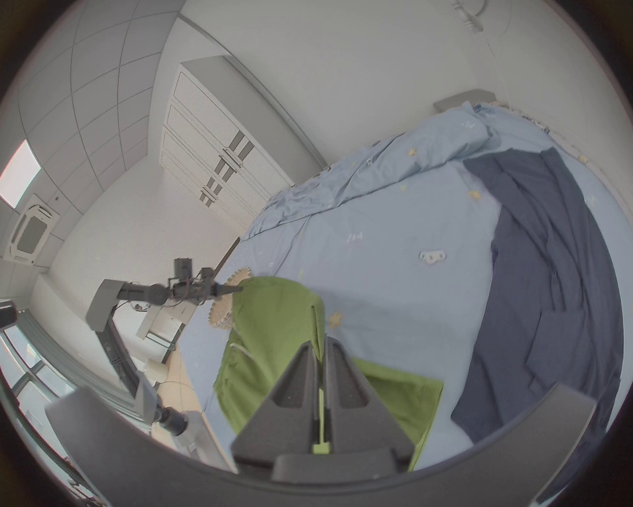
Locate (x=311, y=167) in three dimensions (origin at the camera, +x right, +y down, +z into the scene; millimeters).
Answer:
(-41, -857, 1577)

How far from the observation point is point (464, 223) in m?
0.28

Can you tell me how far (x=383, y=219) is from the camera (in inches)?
17.82

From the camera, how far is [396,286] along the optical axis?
1.012 feet

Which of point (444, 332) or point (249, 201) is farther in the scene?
point (249, 201)

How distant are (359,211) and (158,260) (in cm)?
316.2

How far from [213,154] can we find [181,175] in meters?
0.88

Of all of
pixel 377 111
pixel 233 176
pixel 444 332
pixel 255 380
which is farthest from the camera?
pixel 233 176

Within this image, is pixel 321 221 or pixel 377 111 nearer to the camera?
pixel 321 221

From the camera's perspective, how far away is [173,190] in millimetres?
2120

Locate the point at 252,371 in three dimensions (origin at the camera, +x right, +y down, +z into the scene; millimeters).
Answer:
(-152, 281, 345)

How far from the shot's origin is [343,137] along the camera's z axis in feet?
4.53

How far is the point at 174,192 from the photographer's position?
7.031 feet

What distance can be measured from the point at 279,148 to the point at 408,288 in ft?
4.91

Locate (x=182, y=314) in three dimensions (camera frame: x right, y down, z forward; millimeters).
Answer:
(-2382, 1086, 2486)

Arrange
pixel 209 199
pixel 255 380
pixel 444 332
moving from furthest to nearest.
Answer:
pixel 209 199 > pixel 255 380 > pixel 444 332

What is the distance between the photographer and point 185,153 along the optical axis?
1446 millimetres

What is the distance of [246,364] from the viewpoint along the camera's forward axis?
1.182 feet

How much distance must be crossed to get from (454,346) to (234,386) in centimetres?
47.5

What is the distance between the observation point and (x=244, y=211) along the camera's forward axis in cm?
196.5

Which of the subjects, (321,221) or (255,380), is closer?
(255,380)

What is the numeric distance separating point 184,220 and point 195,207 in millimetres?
292

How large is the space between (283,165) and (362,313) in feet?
4.50
